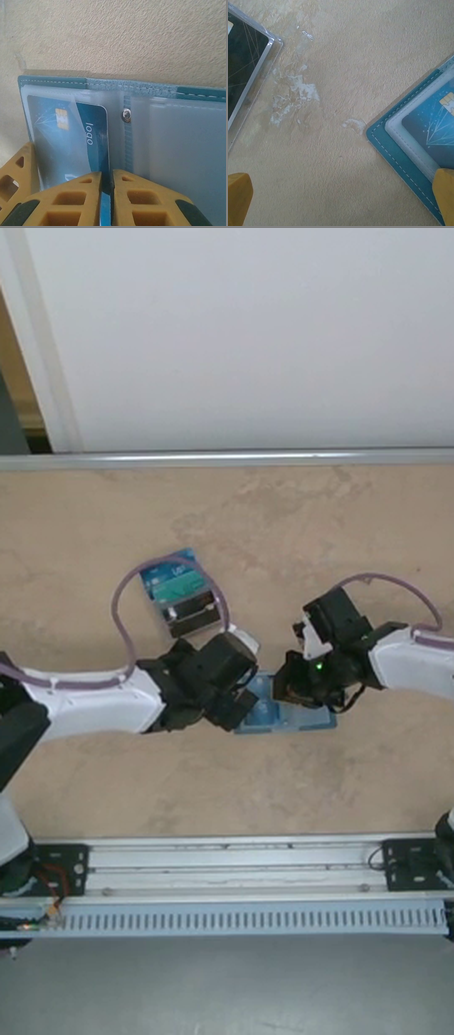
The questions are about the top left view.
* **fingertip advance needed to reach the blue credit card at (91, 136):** 0.006 m
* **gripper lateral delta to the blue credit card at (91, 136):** 0.008 m to the left
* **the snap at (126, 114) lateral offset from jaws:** 0.008 m to the right
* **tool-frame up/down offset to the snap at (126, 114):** 0.036 m up
